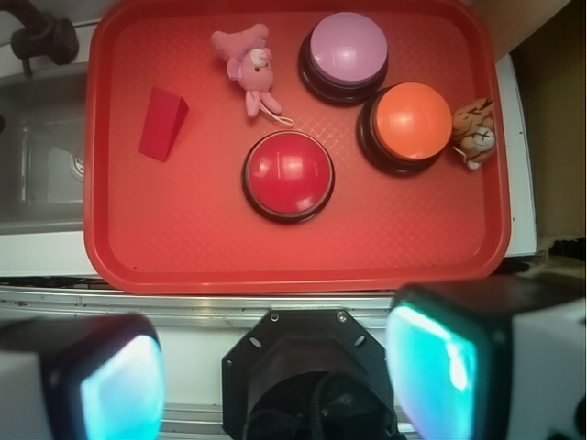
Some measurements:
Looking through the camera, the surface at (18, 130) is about 31 centimeters away.
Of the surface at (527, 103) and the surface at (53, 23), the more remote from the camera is the surface at (527, 103).
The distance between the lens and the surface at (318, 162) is 28 centimeters.
